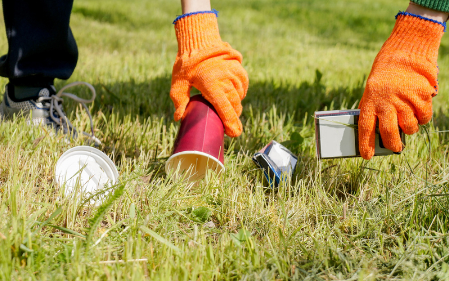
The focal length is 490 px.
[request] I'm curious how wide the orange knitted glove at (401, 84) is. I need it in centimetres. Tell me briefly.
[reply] Probably around 9.1 cm.
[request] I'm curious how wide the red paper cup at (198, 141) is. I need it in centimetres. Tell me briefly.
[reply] Probably around 7.1 cm.
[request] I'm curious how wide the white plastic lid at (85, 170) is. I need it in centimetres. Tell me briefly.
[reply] Probably around 8.8 cm.
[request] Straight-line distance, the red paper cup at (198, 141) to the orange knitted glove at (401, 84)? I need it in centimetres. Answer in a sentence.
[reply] It comes to 28.6 cm.
